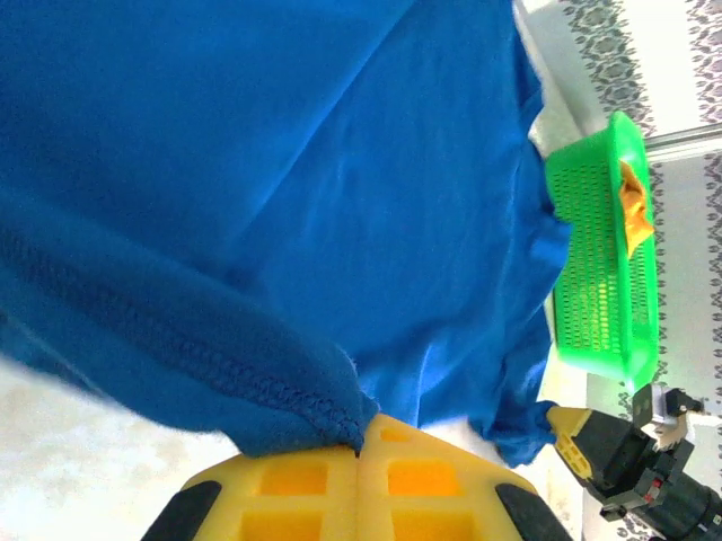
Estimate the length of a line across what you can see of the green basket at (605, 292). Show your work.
Physical size: about 31.7 cm
Opposite edges: (596, 134), (610, 376)
Apparent size = sqrt((610 - 596)^2 + (376 - 134)^2) = 242 px
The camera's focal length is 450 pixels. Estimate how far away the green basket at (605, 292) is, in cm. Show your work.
Depth = focal length * physical size / apparent size = 450 * 31.7 / 242 = 58.9 cm
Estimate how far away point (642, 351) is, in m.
0.704
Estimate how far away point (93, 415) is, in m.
0.179
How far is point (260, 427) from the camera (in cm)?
7.8
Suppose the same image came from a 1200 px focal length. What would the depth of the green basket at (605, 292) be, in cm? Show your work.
Depth = focal length * physical size / apparent size = 1200 * 31.7 / 242 = 157.2 cm
